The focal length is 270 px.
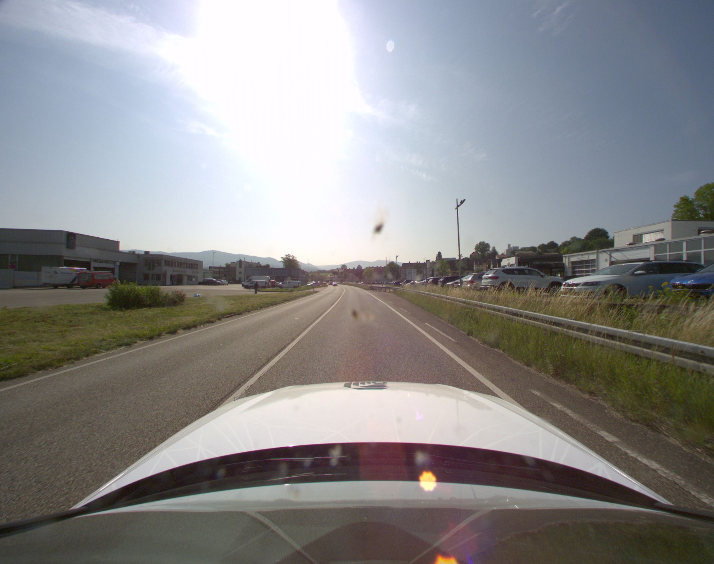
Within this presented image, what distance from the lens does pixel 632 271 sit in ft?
29.4

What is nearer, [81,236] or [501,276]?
[501,276]

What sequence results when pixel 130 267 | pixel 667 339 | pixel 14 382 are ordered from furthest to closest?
1. pixel 130 267
2. pixel 14 382
3. pixel 667 339

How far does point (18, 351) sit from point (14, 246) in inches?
2248

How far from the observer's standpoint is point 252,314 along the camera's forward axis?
1410cm

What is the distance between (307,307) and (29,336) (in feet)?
38.0

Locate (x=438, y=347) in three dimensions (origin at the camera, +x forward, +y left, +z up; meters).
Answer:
(6.41, -1.83, -1.59)

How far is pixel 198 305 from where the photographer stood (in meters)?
15.3

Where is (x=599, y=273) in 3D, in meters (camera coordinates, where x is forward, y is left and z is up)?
(10.14, -9.01, 0.27)

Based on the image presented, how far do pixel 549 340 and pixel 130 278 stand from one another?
241 feet

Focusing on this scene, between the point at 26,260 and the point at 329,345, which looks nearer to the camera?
the point at 329,345

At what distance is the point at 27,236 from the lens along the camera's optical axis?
40.3 m

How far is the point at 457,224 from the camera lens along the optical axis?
17.1 meters

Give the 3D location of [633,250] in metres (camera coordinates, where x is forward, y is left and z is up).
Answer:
(28.33, -28.83, 3.13)

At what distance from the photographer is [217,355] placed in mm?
5905

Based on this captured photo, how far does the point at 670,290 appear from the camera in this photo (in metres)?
7.56

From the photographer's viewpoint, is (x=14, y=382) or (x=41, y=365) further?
(x=41, y=365)

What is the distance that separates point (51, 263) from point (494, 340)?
202 feet

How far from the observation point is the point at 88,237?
45240mm

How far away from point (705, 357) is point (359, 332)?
657 centimetres

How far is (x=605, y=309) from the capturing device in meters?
6.57

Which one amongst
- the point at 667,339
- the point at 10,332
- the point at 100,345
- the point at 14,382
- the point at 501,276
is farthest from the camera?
the point at 501,276

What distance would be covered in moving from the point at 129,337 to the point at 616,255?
138 feet
